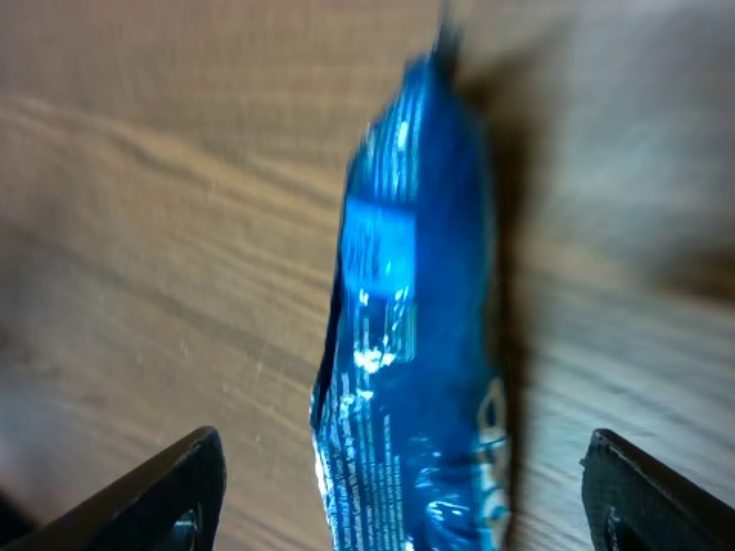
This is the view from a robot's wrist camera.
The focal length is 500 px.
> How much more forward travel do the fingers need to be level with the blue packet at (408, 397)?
2.6 centimetres.
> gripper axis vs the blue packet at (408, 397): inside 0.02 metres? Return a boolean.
True
